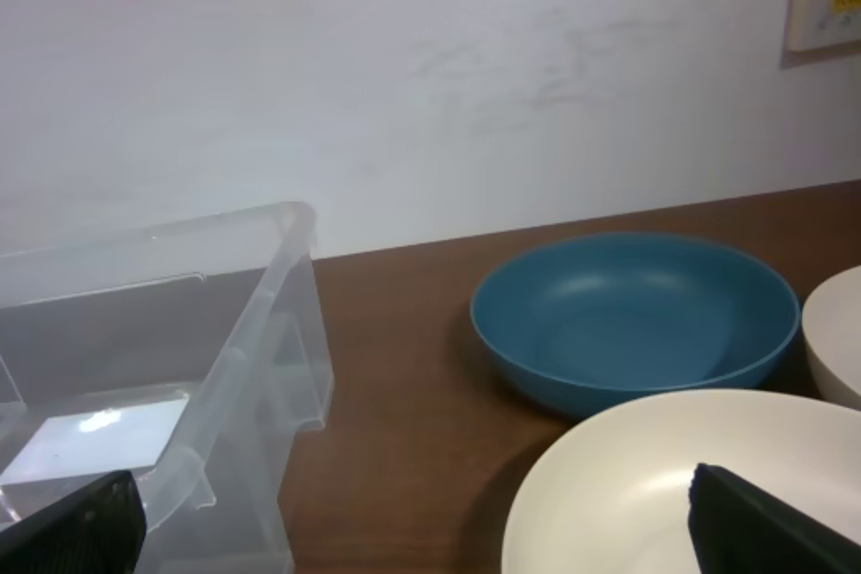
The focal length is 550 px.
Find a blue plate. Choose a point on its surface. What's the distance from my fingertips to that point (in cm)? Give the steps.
Where the fingertips would meet: at (401, 500), depth ≈ 9.5 cm
Blue plate: at (621, 318), depth ≈ 42.2 cm
Forward = object depth - fingertip depth = 42.2 - 9.5 = 32.7 cm
Right of the fingertips ≈ 17.0 cm
Down from the fingertips ≈ -2.1 cm
Straight-line distance = sqrt(forward^2 + right^2 + down^2) = sqrt(32.7^2 + 17.0^2 + (-2.1)^2) = 36.9 cm
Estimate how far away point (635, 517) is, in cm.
27.1
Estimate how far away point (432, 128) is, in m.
0.57
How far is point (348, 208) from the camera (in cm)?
61.7
